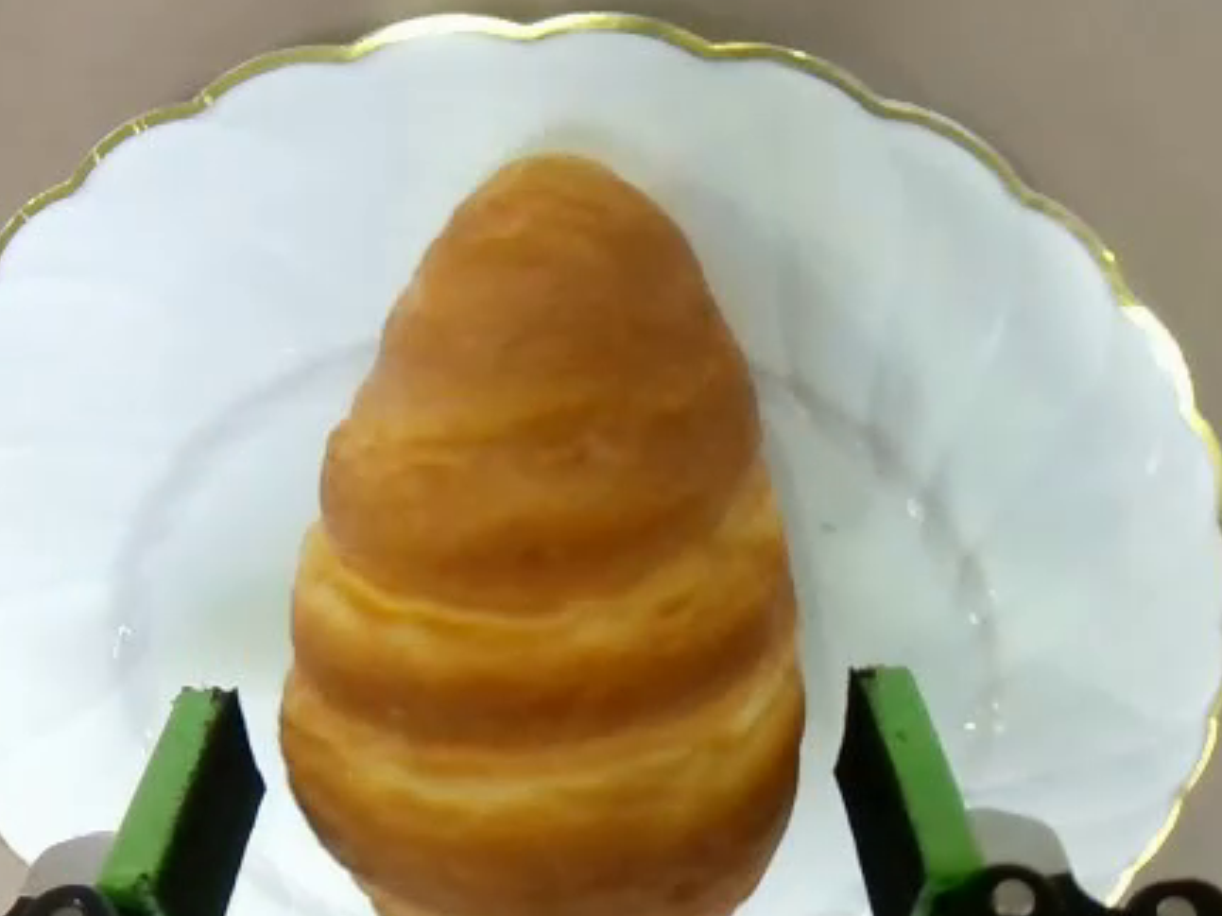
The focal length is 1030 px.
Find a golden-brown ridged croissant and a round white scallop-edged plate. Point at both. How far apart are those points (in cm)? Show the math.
Golden-brown ridged croissant: pixel (548, 608), depth: about 10.4 cm
Round white scallop-edged plate: pixel (976, 438), depth: about 12.8 cm
Difference in the image plane: about 6.1 cm
Depth difference = 12.8 - 10.4 = 2.4 cm
Total distance = sqrt(difference in the image plane^2 + depth difference^2) = sqrt(6.1^2 + 2.4^2) = 6.6 cm
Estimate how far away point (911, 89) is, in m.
0.111
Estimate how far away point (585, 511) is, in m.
0.102
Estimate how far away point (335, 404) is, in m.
0.137
